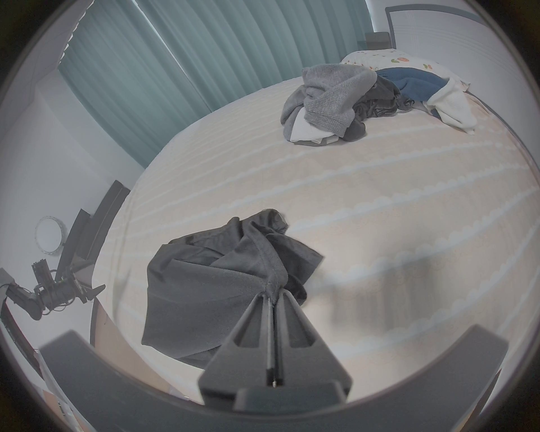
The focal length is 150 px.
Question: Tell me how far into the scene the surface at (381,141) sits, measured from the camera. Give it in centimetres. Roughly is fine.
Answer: The surface at (381,141) sits about 22 cm away.

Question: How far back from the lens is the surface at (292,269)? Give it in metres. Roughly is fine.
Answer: The surface at (292,269) sits about 0.15 m away.

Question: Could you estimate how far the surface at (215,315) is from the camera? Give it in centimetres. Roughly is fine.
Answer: Somewhere near 15 cm.

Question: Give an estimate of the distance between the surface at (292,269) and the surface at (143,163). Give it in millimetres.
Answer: They're about 2860 mm apart.

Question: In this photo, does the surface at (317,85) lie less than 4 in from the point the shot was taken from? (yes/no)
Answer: no

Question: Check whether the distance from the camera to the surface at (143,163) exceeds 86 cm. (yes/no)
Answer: yes

